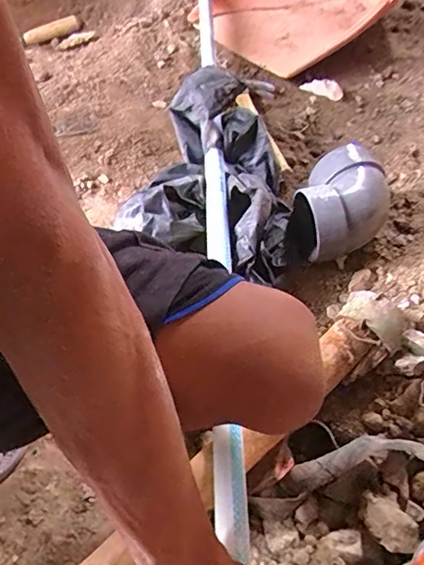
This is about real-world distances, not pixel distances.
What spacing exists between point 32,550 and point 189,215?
1.293 ft

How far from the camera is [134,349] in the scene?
227 millimetres

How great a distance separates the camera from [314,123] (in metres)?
0.85

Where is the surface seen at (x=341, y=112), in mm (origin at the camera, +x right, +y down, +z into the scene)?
(232, -305, 889)

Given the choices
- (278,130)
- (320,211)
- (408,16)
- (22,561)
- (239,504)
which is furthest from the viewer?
(408,16)

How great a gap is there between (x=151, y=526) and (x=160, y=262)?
0.520 feet

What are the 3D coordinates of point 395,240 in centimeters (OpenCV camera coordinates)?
(25.0, -5.6, 67.3)

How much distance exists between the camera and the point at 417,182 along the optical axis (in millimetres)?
751

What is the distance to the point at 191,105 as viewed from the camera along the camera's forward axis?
2.313ft

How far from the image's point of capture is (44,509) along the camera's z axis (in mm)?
463

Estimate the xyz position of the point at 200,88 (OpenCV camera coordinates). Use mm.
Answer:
(-17, -270, 688)

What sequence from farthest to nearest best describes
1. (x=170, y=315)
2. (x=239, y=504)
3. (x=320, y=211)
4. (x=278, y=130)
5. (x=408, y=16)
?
(x=408, y=16)
(x=278, y=130)
(x=320, y=211)
(x=239, y=504)
(x=170, y=315)

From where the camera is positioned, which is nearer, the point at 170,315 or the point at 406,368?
the point at 170,315

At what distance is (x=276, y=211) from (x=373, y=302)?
19.6 cm

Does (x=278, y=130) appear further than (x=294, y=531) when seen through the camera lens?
Yes

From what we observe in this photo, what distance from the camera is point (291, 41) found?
3.379 ft

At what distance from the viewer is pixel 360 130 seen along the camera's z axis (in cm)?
85.0

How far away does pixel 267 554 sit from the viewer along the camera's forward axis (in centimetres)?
44.6

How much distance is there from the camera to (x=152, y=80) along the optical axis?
969mm

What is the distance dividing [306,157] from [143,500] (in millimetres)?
643

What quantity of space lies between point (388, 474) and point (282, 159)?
0.49 metres

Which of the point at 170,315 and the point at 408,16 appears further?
the point at 408,16

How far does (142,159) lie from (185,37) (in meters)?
0.44
